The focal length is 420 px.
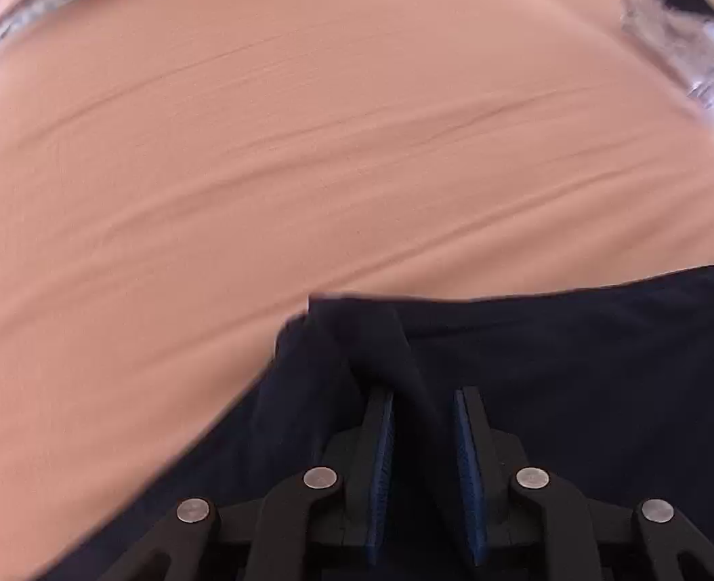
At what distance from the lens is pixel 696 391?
129 mm

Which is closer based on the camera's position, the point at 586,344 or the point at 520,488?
the point at 520,488

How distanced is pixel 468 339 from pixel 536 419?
0.037 meters

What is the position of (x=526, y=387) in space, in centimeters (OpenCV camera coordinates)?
(5.8, 3.4, 13.3)

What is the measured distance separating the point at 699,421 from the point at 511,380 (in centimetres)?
9.1

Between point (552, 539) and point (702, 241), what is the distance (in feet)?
0.769

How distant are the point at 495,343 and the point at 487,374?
0.041 feet

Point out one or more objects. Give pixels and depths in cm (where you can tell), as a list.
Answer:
- navy shorts (596, 369): 13.5 cm
- pink bed (359, 131)

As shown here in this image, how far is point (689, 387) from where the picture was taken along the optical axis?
0.130 meters

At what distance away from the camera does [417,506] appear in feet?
0.377

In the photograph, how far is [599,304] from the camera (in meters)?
0.150

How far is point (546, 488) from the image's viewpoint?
58mm

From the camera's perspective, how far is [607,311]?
14.8cm

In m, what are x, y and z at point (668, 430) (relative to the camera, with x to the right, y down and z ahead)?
(0.119, 0.057, 0.122)

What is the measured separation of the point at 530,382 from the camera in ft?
0.437

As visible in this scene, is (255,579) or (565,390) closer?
(255,579)

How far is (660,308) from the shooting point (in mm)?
149
